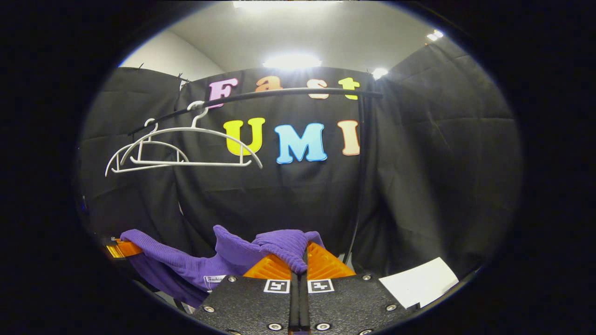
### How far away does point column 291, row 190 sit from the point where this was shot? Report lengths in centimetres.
Around 106.0 centimetres

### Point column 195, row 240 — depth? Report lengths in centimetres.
Around 92.0 centimetres

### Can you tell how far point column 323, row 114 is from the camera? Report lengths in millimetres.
Around 1075 millimetres

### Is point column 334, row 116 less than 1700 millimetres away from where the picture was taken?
Yes

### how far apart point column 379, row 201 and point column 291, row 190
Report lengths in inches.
Around 28.6 inches

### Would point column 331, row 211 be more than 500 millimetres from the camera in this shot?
Yes

